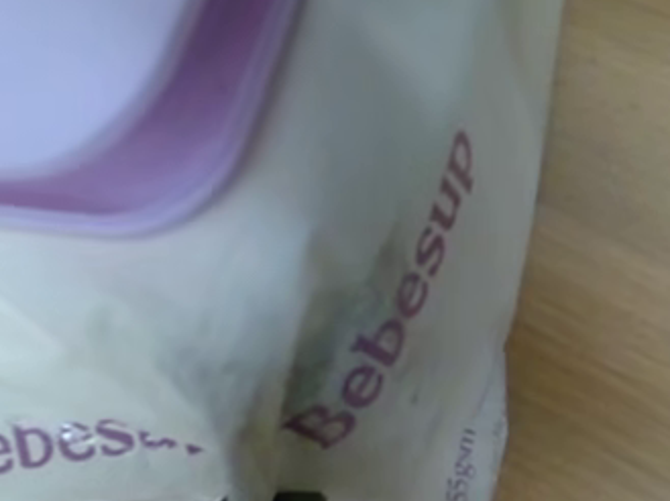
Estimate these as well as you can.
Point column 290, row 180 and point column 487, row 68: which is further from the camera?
Point column 487, row 68 is further away.
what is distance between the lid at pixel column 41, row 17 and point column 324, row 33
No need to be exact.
Best guess: 3 centimeters.
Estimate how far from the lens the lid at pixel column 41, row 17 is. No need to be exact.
The depth is 9 centimeters.
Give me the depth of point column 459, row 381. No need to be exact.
13 centimeters.
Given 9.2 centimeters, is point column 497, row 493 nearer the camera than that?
No
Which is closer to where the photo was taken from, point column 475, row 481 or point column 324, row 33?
It looks like point column 324, row 33 is nearer.
